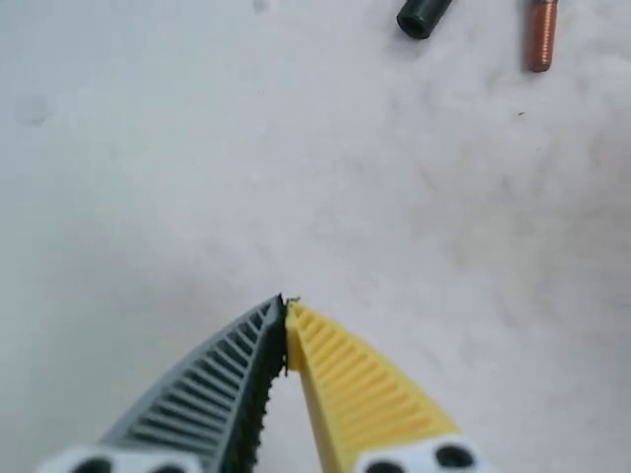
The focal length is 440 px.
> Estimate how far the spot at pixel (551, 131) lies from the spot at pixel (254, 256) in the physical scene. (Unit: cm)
14.5 cm
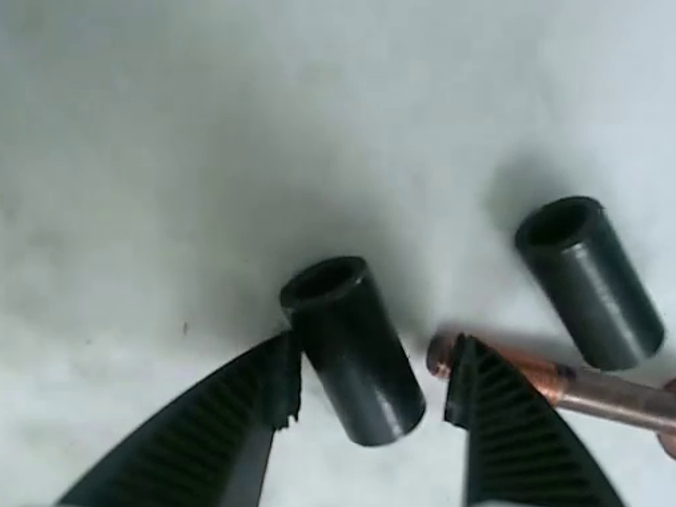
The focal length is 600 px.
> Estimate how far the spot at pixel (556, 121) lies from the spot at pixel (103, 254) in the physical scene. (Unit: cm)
8.7 cm
